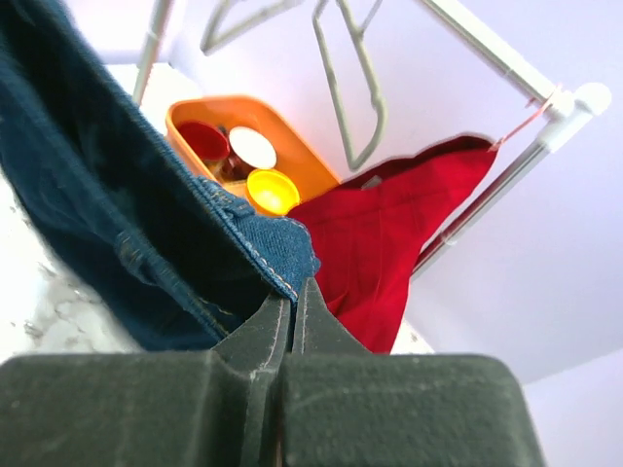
Query: Looking at this photo, is pixel [447, 152] or pixel [556, 278] farther from where the picture was taken?
Result: Pixel [556, 278]
Query: the depth at pixel [335, 28]? A rough figure will do.
Result: 0.76 meters
Query: Camera distance of pixel [156, 83]? A rough figure will do.
Result: 0.96 meters
Query: What is the true 3D distance from pixel [367, 126] to pixel [156, 83]? A rough figure will do.
Result: 0.56 meters
Query: Ranking pixel [530, 339] and pixel [242, 336] by distance from the camera, which comes out farther?
Result: Pixel [530, 339]
Query: Given 1.4 meters, is pixel [367, 126] nearer the camera than that? (Y/N)
Result: Y
